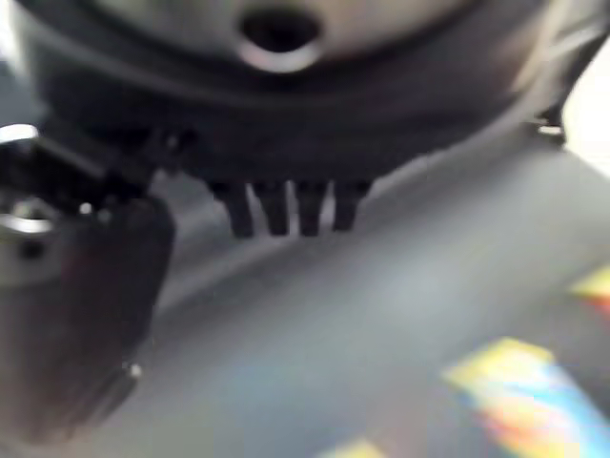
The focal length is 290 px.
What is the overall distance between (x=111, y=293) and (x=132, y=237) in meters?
0.02

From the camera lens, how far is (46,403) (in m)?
0.09

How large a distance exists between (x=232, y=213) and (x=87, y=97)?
7.0cm

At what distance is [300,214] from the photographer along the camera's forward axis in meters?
0.12

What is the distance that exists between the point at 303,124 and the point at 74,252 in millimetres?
54

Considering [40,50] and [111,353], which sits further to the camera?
[111,353]

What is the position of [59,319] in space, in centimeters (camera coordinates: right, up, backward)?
(-5.6, -1.8, -6.6)

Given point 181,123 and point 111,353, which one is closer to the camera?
point 181,123

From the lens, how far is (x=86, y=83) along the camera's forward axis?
47 millimetres

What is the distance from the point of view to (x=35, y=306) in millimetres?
61

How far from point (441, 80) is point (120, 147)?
62 mm

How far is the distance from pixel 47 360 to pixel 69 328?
0.041ft

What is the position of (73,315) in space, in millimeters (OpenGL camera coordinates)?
(-54, -18, -68)

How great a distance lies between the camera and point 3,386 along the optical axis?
7.4 centimetres

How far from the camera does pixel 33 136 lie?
2.19 inches

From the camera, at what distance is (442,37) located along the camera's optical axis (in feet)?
0.14

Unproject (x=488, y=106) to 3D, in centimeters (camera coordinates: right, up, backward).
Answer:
(3.5, 2.5, -5.5)

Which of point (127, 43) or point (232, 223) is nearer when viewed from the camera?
point (127, 43)

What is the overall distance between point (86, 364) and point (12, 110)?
0.46 metres

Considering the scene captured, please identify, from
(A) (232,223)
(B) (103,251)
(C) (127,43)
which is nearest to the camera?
(C) (127,43)

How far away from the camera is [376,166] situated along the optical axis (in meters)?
0.07

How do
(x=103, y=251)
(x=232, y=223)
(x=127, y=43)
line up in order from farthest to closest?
(x=232, y=223) → (x=103, y=251) → (x=127, y=43)

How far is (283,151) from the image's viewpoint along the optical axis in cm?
6.1
